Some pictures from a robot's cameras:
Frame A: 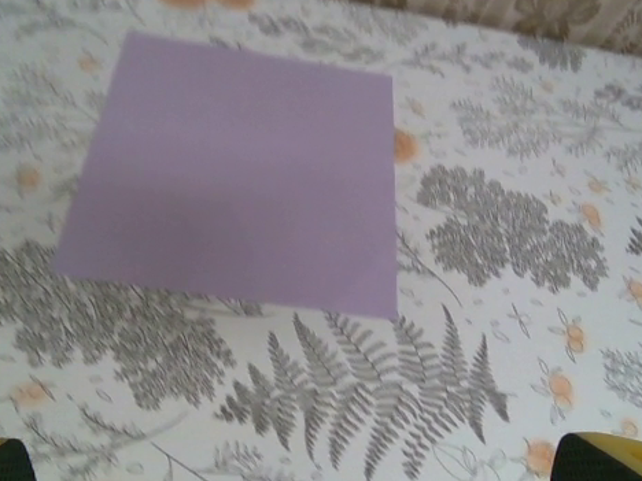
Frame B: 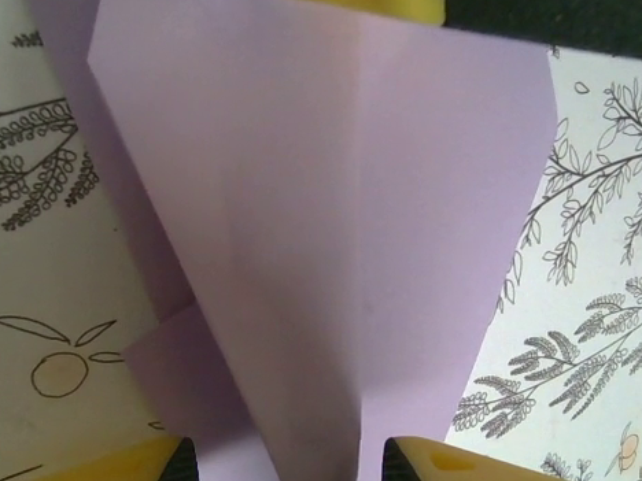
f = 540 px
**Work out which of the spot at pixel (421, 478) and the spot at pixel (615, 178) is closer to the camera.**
The spot at pixel (421, 478)

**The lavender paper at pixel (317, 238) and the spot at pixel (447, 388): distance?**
About 5.7 cm

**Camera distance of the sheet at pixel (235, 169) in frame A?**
About 34.0 cm

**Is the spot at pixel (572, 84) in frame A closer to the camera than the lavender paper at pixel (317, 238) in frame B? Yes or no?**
No

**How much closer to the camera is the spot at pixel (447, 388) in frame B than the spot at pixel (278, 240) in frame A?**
18.8 cm

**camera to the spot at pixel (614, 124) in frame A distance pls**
About 43.0 cm

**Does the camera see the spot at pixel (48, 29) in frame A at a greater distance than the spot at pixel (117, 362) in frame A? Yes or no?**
Yes

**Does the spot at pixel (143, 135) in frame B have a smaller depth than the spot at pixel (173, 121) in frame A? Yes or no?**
Yes

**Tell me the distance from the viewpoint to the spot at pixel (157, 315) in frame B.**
About 9.0 cm

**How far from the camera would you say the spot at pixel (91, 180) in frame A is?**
About 31.6 cm

